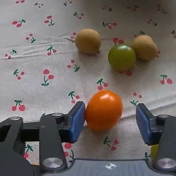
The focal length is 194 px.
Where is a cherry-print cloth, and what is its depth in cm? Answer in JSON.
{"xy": [17, 45], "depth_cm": 20.3}
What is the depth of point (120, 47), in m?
0.19
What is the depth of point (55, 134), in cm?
8.1
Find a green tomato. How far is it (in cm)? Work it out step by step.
Pixel: (121, 57)
Edges: (121, 44), (121, 72)
Size in pixels = 72 - 44 = 28 px
True size ≈ 2.7 cm
Distance = focal length × true size / size in pixels = 194 × 2.7 / 28 = 18.7 cm
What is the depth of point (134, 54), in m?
0.19
